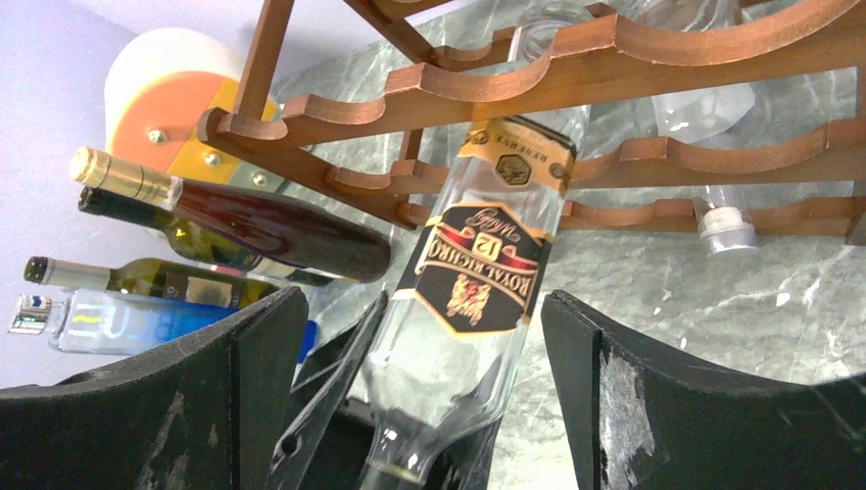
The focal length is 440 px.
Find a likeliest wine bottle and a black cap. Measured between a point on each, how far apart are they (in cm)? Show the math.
Likeliest wine bottle: at (272, 224), depth ≈ 43.8 cm
Black cap: at (37, 264), depth ≈ 45.9 cm
Difference across the image ≈ 26.0 cm
Depth difference = 45.9 − 43.8 = 2.1 cm
Distance = √(difference across the image² + depth difference²) = √(26.0² + 2.1²) = 26.1 cm
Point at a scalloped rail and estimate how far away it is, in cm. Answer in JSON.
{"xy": [612, 60], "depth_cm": 17.2}
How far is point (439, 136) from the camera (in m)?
0.57
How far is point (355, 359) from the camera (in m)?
0.21
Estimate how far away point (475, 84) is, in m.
0.22
